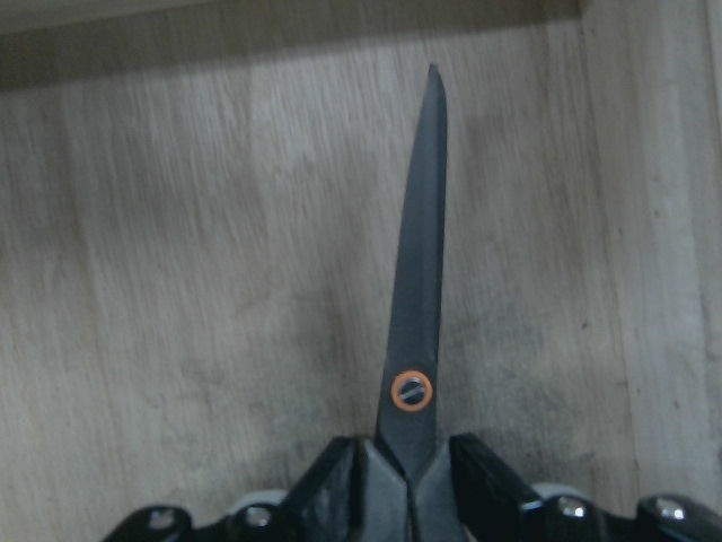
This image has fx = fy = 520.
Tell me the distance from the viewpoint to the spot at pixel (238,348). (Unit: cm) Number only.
15.4
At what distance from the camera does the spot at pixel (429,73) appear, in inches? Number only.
5.6
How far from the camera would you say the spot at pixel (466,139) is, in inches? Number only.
6.0
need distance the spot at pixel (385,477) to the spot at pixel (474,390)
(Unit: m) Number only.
0.043
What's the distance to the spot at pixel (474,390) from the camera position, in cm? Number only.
16.1
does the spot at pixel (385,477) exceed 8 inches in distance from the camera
No
